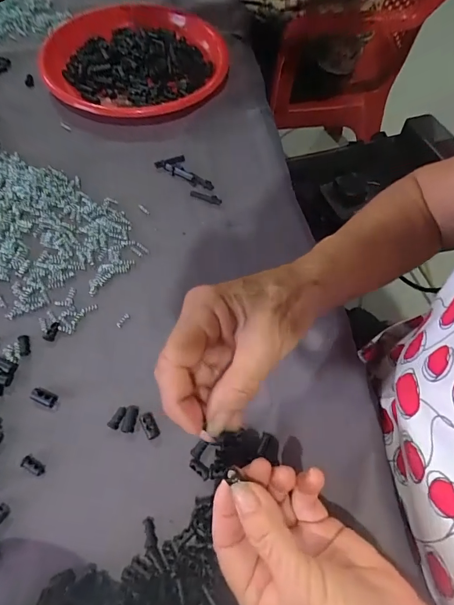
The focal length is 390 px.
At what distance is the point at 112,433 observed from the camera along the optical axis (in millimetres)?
302

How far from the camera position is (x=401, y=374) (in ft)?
0.875

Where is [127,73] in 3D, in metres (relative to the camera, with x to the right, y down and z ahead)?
(-0.121, -0.278, 0.482)

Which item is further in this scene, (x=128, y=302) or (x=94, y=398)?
(x=128, y=302)

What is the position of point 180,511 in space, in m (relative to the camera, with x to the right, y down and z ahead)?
(-0.033, 0.149, 0.281)

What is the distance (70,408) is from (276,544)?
0.189 meters

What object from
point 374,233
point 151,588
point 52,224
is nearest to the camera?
point 151,588

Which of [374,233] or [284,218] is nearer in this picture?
[374,233]

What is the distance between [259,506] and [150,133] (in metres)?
0.397

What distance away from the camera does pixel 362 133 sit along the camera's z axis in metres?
0.913

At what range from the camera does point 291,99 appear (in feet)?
2.492

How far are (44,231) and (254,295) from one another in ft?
0.836

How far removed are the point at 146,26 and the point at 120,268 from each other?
1.215 feet

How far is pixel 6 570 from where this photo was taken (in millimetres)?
255

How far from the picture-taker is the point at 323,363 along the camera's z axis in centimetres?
32.4

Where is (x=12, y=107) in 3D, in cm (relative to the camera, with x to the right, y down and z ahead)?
(-25.0, -22.7, 46.4)

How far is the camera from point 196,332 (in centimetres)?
21.6

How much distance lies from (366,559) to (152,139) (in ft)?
1.415

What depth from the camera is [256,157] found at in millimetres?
451

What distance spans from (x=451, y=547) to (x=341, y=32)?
2.305 feet

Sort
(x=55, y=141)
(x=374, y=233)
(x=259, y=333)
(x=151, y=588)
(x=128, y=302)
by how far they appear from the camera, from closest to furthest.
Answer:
(x=259, y=333) < (x=151, y=588) < (x=374, y=233) < (x=128, y=302) < (x=55, y=141)

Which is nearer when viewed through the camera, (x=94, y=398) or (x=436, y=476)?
(x=436, y=476)

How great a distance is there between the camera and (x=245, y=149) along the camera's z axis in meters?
0.453
